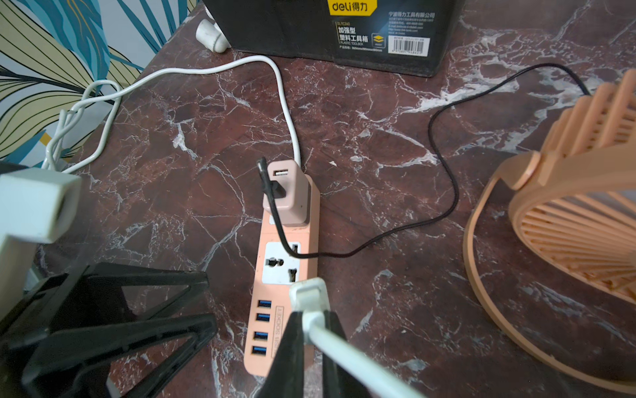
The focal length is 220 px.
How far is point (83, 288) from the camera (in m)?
0.152
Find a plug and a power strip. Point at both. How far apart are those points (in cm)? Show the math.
Plug: pixel (283, 170), depth ~ 17.8 cm
Power strip: pixel (281, 270), depth ~ 19.4 cm
Gap across the image ~ 7.9 cm
Depth gap = 19.4 - 17.8 = 1.6 cm
Straight-line distance = sqrt(gap across the image**2 + depth gap**2) = sqrt(7.9**2 + 1.6**2) = 8.1 cm
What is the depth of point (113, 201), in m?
0.335
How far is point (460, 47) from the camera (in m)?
0.265
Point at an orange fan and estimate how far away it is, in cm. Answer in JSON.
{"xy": [573, 205], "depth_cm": 10.6}
